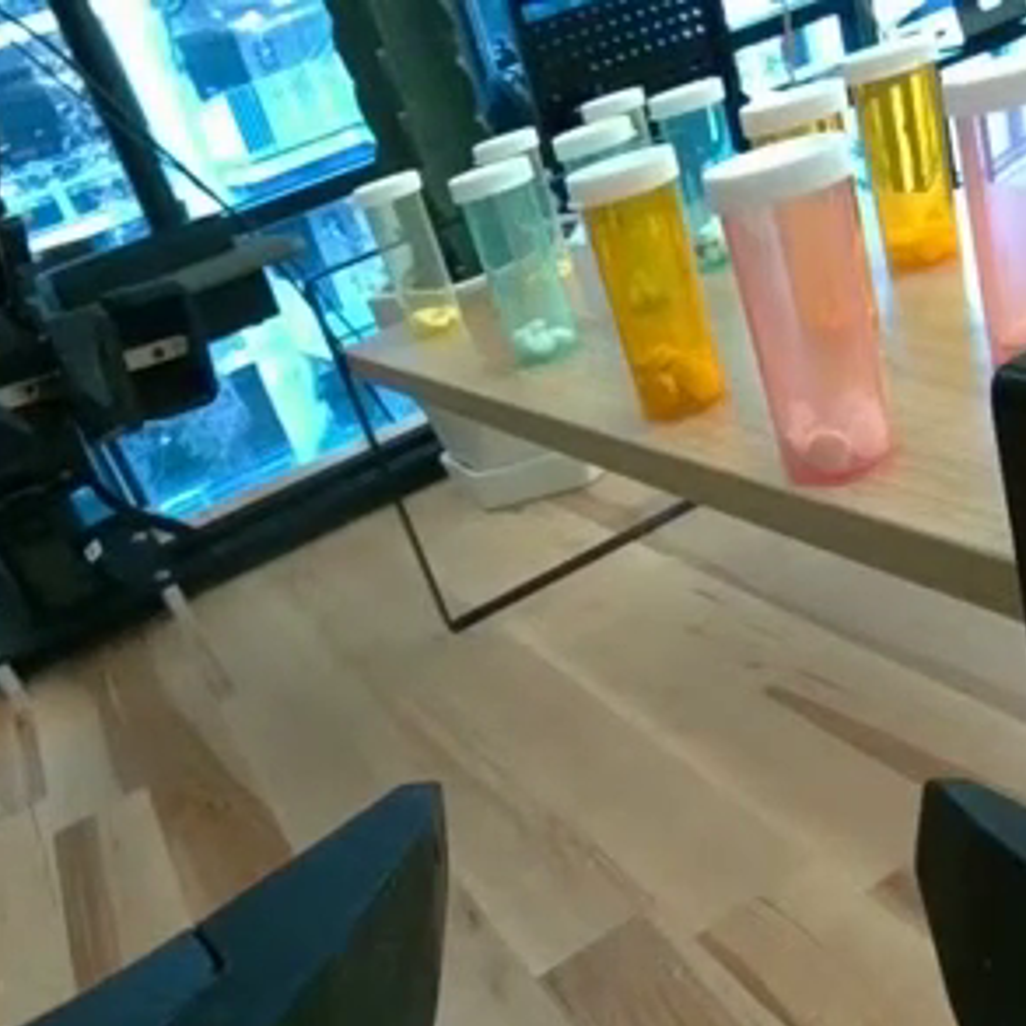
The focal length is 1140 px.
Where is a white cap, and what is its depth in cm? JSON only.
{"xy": [996, 85], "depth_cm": 21.1}
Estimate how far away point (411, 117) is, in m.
0.593
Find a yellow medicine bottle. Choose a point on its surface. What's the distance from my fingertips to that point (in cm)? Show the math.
Where the fingertips would meet: pixel (705, 824), depth ≈ 10.9 cm
Yellow medicine bottle: pixel (628, 187), depth ≈ 25.7 cm
Forward = object depth - fingertip depth = 25.7 - 10.9 = 14.8 cm
Right of the fingertips ≈ -0.3 cm
Down from the fingertips ≈ -11.9 cm
Total distance = √(forward² + right² + down²) = √(14.8² + (-0.3)² + (-11.9)²) = 19.0 cm
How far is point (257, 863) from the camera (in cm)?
43.7
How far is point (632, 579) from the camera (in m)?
0.555
